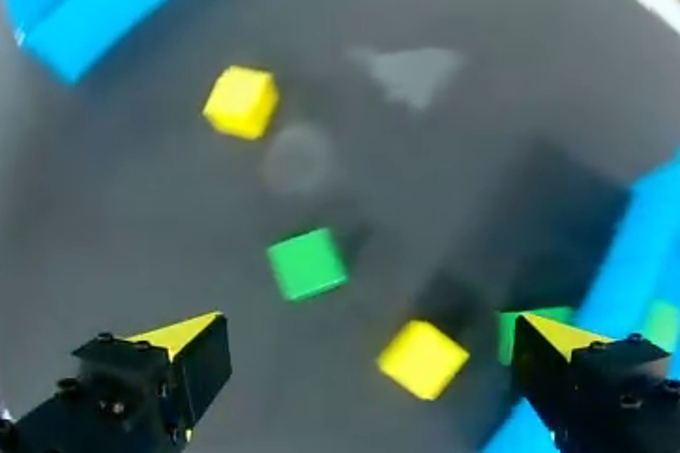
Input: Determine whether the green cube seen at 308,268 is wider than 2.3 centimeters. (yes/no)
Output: Yes.
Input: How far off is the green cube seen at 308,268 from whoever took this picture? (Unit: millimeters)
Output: Approximately 191 millimeters.
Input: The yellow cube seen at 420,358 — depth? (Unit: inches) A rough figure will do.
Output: Approximately 7 inches.
